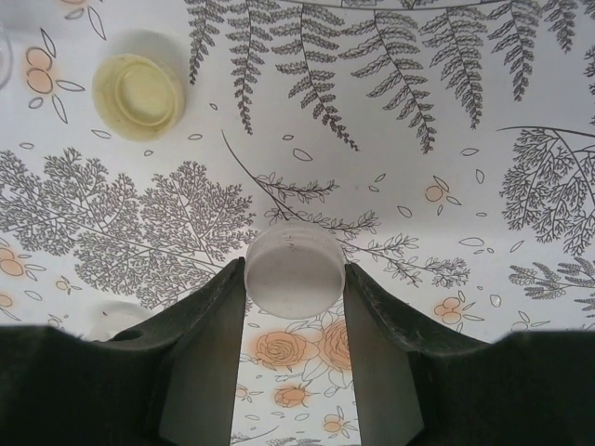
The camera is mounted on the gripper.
Judging by the image, how wide do you think the whitish cap at (x=295, y=268) is? Round it. Use a full sentence.
The real-world width of the whitish cap at (x=295, y=268) is close to 4 centimetres.
dist the pale yellow cap at (x=139, y=93) to the whitish cap at (x=295, y=268)? Round it. Use a full sentence.
A string stretched from the pale yellow cap at (x=139, y=93) to the whitish cap at (x=295, y=268) would measure 9 centimetres.
